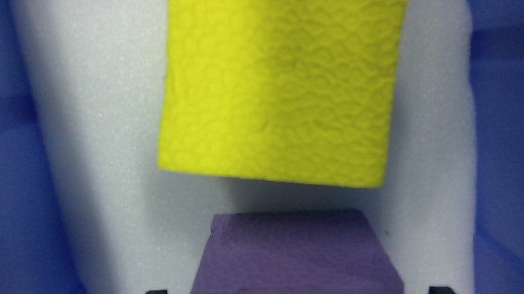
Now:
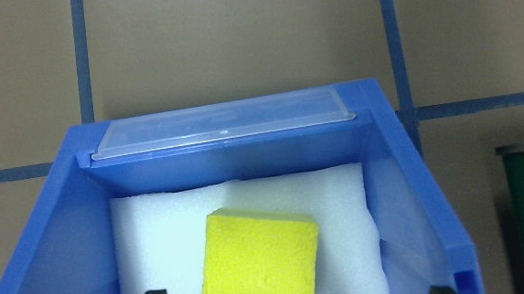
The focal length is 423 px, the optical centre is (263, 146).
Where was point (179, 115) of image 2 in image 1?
out of view
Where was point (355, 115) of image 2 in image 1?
out of view
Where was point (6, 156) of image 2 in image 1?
out of view
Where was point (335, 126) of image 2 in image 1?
out of view
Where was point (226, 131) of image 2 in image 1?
out of view
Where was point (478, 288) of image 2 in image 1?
out of view
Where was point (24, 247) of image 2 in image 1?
out of view
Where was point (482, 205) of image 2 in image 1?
out of view
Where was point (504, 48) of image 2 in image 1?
out of view
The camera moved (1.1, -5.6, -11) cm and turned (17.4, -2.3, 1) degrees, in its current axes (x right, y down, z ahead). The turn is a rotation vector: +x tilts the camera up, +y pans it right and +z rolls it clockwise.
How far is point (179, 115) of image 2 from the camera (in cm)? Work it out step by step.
Same point in image 1: out of view, so can't triangulate
Depth by eye ≈ 26.7 cm
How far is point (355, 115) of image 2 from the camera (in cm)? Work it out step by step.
Same point in image 1: out of view, so can't triangulate
Depth by eye ≈ 24.6 cm
